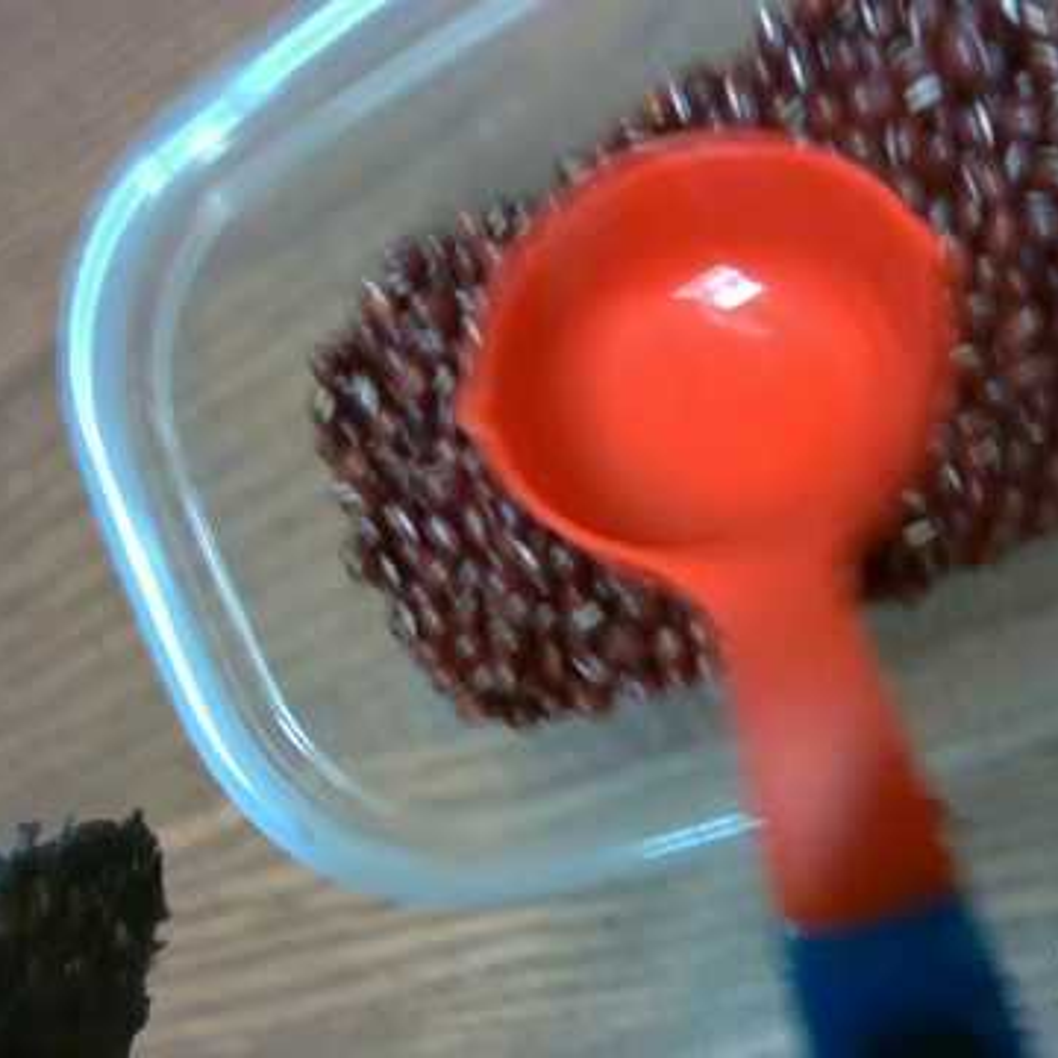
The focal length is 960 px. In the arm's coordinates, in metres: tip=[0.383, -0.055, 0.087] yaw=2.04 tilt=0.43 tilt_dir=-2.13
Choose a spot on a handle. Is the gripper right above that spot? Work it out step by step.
Handle: at (862, 865)
Where the gripper would land: (750, 676)
Gap right in the image ~ 0.022 m
Gap up in the image ~ -0.002 m
Image right, in the arm's axes = (cos(yaw), sin(yaw)) = (cos(2.04), sin(2.04)) = (-0.452, 0.892)
Image up, in the arm's axes = (-sin(yaw), cos(yaw)) = (-0.892, -0.452)
Move = gap right * image right + gap up * image up = 0.022 * (-0.452, 0.892) + (-0.002) * (-0.892, -0.452) = (-0.008, 0.021) m
New position = tip + move = (0.383, -0.055) + (-0.008, 0.021) = (0.375, -0.034) m
Length of the move = sqrt((-0.008)**2 + 0.021**2) = 0.022 m
Lined up (within 0.02 m)? 0.022 >= 0.02, so no
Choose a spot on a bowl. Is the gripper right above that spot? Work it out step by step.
Bowl: at (398, 113)
Where the gripper would land: (750, 676)
Gap right in the image ~ -0.074 m
Gap up in the image ~ 0.114 m
Image right, in the arm's axes = (cos(yaw), sin(yaw)) = (cos(2.04), sin(2.04)) = (-0.452, 0.892)
Image up, in the arm's axes = (-sin(yaw), cos(yaw)) = (-0.892, -0.452)
Move = gap right * image right + gap up * image up = -0.074 * (-0.452, 0.892) + 0.114 * (-0.892, -0.452) = (-0.068, -0.118) m
New position = tip + move = (0.383, -0.055) + (-0.068, -0.118) = (0.315, -0.173) m
Length of the move = sqrt((-0.068)**2 + (-0.118)**2) = 0.136 m
Lined up (within 0.02 m)? 0.136 >= 0.02, so no
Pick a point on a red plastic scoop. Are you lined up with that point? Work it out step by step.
Red plastic scoop: at (706, 398)
Where the gripper would land: (750, 676)
Gap right in the image ~ -0.003 m
Gap up in the image ~ 0.051 m
Image right, in the arm's axes = (cos(yaw), sin(yaw)) = (cos(2.04), sin(2.04)) = (-0.452, 0.892)
Image up, in the arm's axes = (-sin(yaw), cos(yaw)) = (-0.892, -0.452)
Move = gap right * image right + gap up * image up = -0.003 * (-0.452, 0.892) + 0.051 * (-0.892, -0.452) = (-0.044, -0.026) m
New position = tip + move = (0.383, -0.055) + (-0.044, -0.026) = (0.339, -0.081) m
Length of the move = sqrt((-0.044)**2 + (-0.026)**2) = 0.051 m
Lined up (within 0.02 m)? 0.051 >= 0.02, so no
